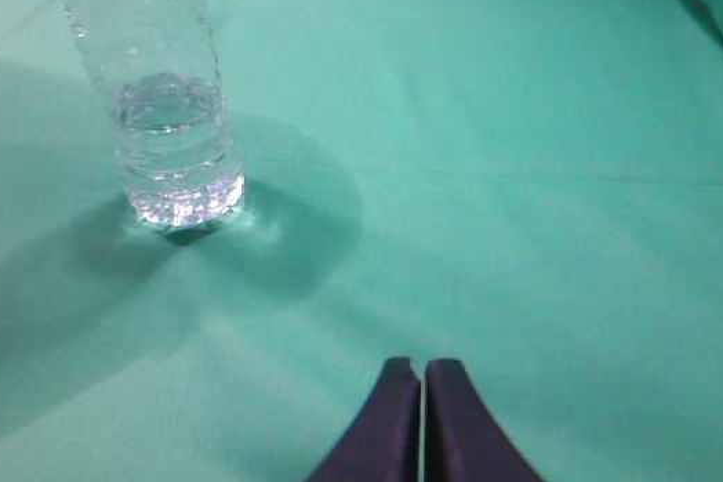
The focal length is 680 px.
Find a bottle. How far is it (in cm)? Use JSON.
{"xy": [137, 10], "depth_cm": 26.0}
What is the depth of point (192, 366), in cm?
27.5
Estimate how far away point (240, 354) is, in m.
0.28
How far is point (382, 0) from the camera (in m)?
0.56
